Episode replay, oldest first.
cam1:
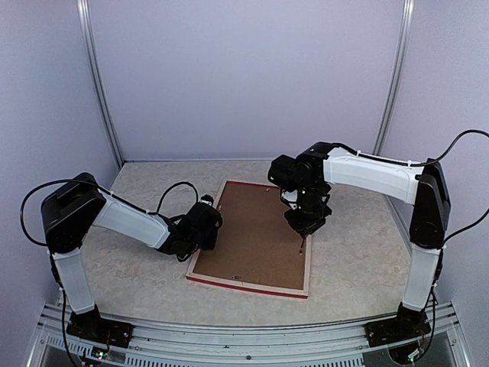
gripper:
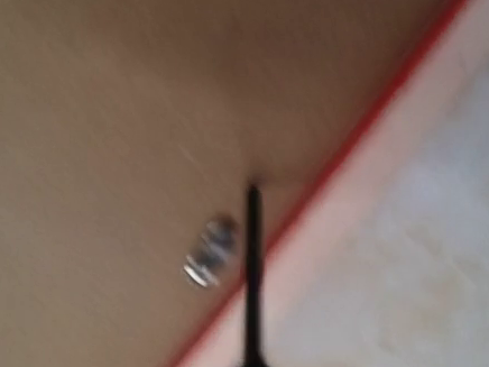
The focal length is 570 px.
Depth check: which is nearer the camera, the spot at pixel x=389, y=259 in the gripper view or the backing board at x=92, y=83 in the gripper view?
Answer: backing board at x=92, y=83 in the gripper view
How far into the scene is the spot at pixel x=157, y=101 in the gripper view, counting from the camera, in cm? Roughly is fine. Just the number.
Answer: 16
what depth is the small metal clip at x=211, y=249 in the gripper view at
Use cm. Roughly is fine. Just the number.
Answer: 18
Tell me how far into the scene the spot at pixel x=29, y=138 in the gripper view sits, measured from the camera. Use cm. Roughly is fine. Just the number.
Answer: 15
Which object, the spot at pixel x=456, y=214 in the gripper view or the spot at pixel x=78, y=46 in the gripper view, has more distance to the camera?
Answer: spot at pixel x=456, y=214 in the gripper view
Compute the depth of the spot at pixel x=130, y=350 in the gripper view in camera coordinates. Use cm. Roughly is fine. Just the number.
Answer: 19
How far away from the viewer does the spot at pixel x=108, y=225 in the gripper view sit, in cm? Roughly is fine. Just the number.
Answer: 17
